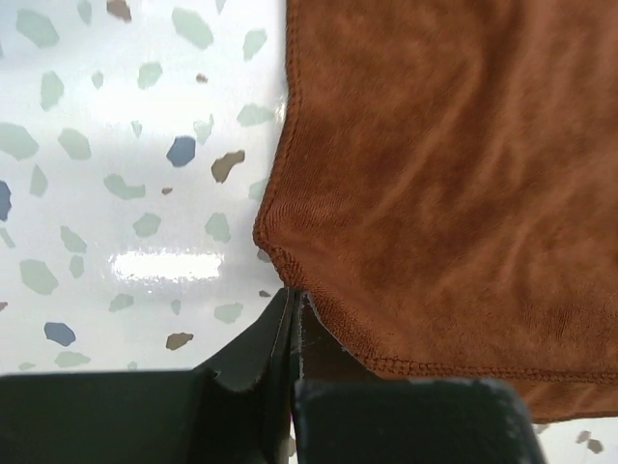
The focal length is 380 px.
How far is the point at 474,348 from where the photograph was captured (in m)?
0.211

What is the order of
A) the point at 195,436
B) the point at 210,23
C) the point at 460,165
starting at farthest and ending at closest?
the point at 460,165 → the point at 210,23 → the point at 195,436

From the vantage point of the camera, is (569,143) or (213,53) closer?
(213,53)

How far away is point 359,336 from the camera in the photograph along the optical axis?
0.191 meters

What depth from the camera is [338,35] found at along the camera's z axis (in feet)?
0.570

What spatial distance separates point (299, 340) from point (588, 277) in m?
0.199

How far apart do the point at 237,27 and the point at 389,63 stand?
73 millimetres

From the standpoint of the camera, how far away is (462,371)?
210 millimetres

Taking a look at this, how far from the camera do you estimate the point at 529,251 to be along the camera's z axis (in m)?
0.205

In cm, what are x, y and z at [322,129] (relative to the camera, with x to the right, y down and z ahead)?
(0.3, -5.0, 17.9)

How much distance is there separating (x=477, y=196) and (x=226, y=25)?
148 mm

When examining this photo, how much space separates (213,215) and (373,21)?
119 mm

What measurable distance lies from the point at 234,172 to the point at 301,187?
0.034 m

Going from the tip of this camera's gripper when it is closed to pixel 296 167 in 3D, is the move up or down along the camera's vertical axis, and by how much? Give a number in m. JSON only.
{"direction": "up", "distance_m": 0.057}

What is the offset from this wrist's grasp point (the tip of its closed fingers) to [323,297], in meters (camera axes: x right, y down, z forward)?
(0.012, 0.006, 0.034)

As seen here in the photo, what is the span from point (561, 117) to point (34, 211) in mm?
267

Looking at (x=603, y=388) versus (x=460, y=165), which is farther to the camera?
(x=603, y=388)

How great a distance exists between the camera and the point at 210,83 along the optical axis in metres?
0.176

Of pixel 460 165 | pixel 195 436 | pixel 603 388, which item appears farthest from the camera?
pixel 603 388

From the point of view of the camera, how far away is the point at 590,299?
21.4 cm

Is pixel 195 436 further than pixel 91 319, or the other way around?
pixel 91 319

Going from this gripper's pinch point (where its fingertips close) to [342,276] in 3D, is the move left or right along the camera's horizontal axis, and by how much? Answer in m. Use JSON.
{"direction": "right", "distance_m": 0.022}

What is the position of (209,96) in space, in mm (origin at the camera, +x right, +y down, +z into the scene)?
(-50, -65, 177)

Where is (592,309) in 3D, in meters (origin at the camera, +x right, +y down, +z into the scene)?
(0.160, 0.043, 0.215)

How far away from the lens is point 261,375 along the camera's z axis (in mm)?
70

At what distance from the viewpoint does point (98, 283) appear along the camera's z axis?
7.47 inches

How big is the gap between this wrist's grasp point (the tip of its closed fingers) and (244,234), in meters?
0.058
